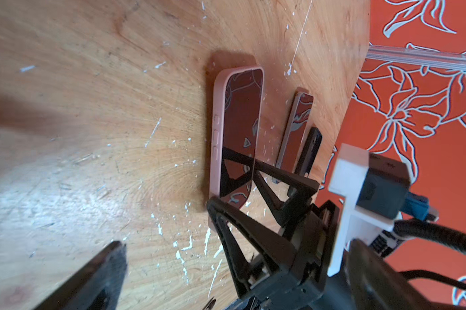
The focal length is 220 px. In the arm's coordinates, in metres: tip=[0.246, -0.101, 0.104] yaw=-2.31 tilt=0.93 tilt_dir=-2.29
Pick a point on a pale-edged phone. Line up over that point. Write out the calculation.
Pale-edged phone: at (295, 129)
Spot straight below the gripper: (119, 171)
Error right in the picture ≈ 0.277 m
Error up in the picture ≈ -0.080 m (measured in the arm's xy plane; from this camera angle, the point appears above the landing spot)
Picture right, in the arm's axes = (cos(yaw), sin(yaw)) = (cos(-2.31), sin(-2.31)) = (-0.674, -0.739)
Picture up, in the arm's axes = (-sin(yaw), cos(yaw)) = (0.739, -0.674)
Move = error right × picture right + error up × picture up = 0.277 × (-0.674, -0.739) + (-0.080) × (0.739, -0.674) = (-0.246, -0.151) m
Goal = tip + move = (0.246, -0.101) + (-0.246, -0.151) = (0.000, -0.252) m
Length of the move = √((-0.246)² + (-0.151)²) = 0.289 m
Lined up before moving (within 0.02 m)? 0.289 ≥ 0.02, so no
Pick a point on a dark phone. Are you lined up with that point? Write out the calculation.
Dark phone: at (310, 150)
Spot straight below the gripper: (119, 171)
Error right in the picture ≈ 0.397 m
Error up in the picture ≈ -0.180 m (measured in the arm's xy plane; from this camera angle, the point appears above the landing spot)
Picture right, in the arm's axes = (cos(yaw), sin(yaw)) = (cos(-2.31), sin(-2.31)) = (-0.674, -0.739)
Picture up, in the arm's axes = (-sin(yaw), cos(yaw)) = (0.739, -0.674)
Move = error right × picture right + error up × picture up = 0.397 × (-0.674, -0.739) + (-0.180) × (0.739, -0.674) = (-0.401, -0.172) m
Goal = tip + move = (0.246, -0.101) + (-0.401, -0.172) = (-0.155, -0.273) m
Length of the move = √((-0.401)² + (-0.172)²) = 0.436 m
Lined up (within 0.02 m)? 0.436 ≥ 0.02, so no
